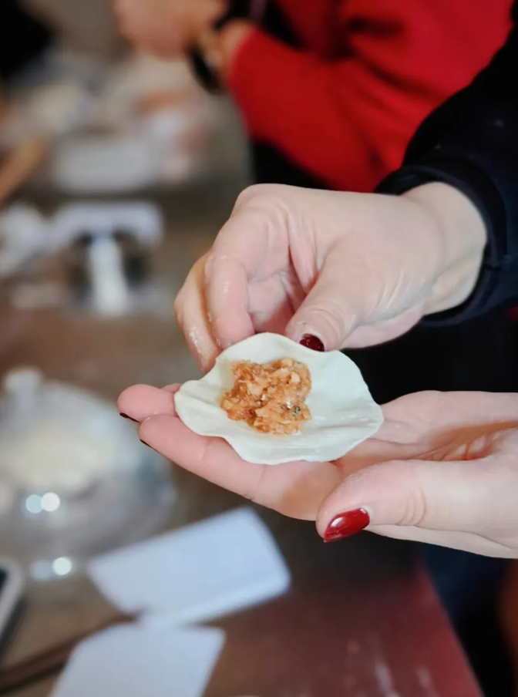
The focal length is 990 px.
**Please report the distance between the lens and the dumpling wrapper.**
15.8 in

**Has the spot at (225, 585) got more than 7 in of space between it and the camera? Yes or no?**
yes

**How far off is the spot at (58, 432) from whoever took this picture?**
20.3 in

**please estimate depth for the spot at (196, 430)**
14.4 in

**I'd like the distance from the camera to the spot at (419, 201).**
15.5 in

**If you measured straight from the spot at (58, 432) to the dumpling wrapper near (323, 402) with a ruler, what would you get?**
6.9 in

